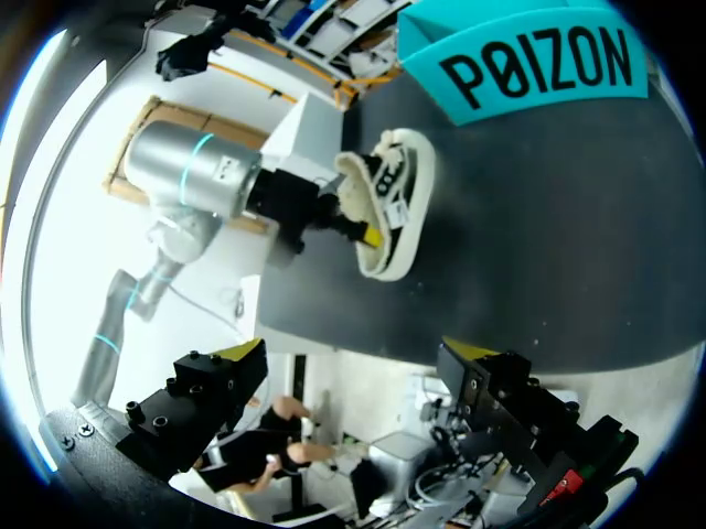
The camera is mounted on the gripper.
Query: Is point (549, 240) more distant from the camera than 80 millimeters? Answer in JSON.
Result: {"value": true}
Query: Quick one: depth of point (404, 297)? I need it in millimetres. Answer in JSON.
Result: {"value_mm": 338}
Query: Point (233, 259) or point (323, 316), farther from camera? Answer in JSON.
Result: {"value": "point (233, 259)"}
Query: Under 580 millimeters from the camera, point (163, 304)? Answer in JSON.
Result: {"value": false}
Query: Please tell me the depth of point (374, 185) as seen from the camera. I need it in millimetres. Answer in JSON.
Result: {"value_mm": 290}
